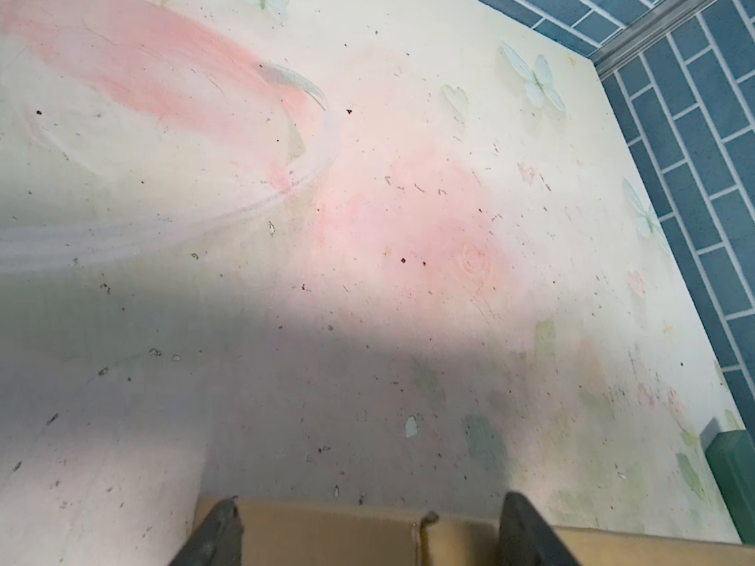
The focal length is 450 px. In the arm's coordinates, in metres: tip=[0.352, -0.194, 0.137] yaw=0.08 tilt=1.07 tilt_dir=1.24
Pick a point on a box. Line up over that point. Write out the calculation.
Box: at (335, 562)
Where the gripper would land: (361, 517)
Offset right in the picture ≈ -0.005 m
Offset up in the picture ≈ -0.008 m
Picture right, in the arm's axes = (cos(yaw), sin(yaw)) = (cos(0.08), sin(0.08)) = (0.997, 0.080)
Picture up, in the arm's axes = (-sin(yaw), cos(yaw)) = (-0.080, 0.997)
Move = offset right × picture right + offset up × picture up = -0.005 × (0.997, 0.080) + (-0.008) × (-0.080, 0.997) = (-0.004, -0.008) m
Goal = tip + move = (0.352, -0.194) + (-0.004, -0.008) = (0.348, -0.202) m
Length of the move = √((-0.004)² + (-0.008)²) = 0.009 m
Already lined up (within 0.02 m)? 0.009 < 0.02, so yes
